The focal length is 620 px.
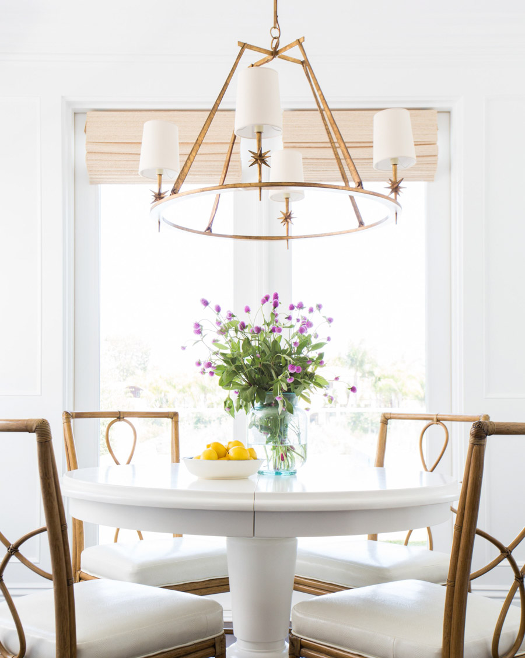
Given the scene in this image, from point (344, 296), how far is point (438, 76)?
116cm

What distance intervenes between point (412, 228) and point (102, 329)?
165cm

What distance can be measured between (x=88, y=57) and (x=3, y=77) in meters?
0.43

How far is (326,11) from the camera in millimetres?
2971

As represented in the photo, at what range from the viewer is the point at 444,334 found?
121 inches

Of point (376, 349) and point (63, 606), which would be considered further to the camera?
point (376, 349)

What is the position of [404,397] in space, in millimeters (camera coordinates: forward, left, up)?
(3113, -712, -344)

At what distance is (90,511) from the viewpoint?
4.80 ft

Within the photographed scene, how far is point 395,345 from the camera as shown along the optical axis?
10.3 feet

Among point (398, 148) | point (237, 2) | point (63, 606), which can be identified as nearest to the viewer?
point (63, 606)

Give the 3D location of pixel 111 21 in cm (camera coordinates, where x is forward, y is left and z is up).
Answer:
(299, 73, 148)

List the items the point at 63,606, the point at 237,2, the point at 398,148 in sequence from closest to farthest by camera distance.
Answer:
the point at 63,606 < the point at 398,148 < the point at 237,2

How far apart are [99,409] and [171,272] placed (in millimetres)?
778

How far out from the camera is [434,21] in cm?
298

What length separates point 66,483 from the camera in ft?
5.02

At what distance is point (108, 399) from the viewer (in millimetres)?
3125

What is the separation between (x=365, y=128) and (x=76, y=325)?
1.73m

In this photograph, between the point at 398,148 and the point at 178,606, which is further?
the point at 398,148

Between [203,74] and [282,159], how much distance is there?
1133 mm

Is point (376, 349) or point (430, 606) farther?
point (376, 349)

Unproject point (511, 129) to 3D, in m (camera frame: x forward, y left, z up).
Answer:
(3.02, -1.21, 0.97)

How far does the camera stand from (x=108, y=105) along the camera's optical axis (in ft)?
10.0

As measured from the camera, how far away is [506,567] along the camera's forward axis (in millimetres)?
2908
